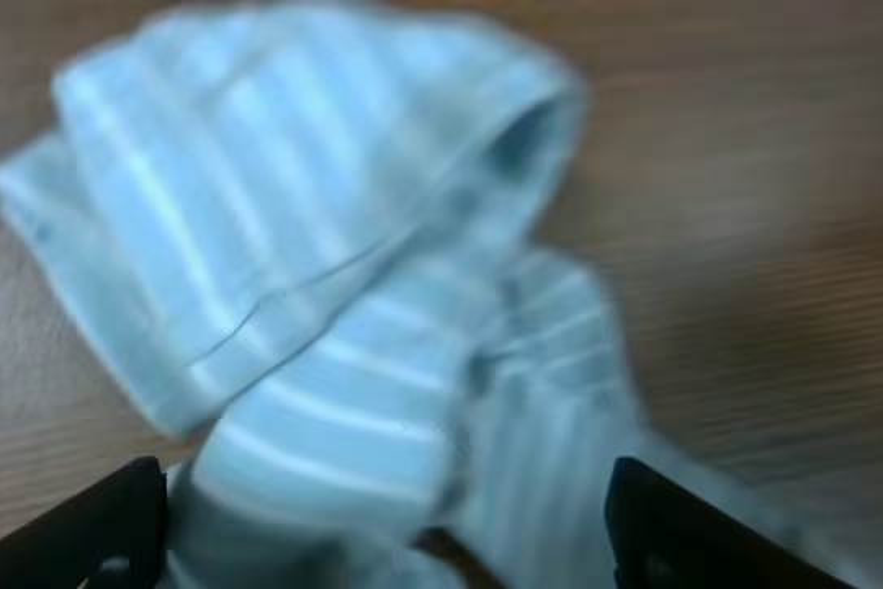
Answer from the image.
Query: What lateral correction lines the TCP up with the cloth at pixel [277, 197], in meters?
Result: 0.020 m left
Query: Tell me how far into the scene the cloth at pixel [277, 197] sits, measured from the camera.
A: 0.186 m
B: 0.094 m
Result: B: 0.094 m
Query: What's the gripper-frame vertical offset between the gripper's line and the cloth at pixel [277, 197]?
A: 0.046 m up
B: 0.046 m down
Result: A: 0.046 m up
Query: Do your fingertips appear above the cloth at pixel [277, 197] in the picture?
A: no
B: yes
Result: A: no
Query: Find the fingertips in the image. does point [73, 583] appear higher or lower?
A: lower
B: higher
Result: A: lower
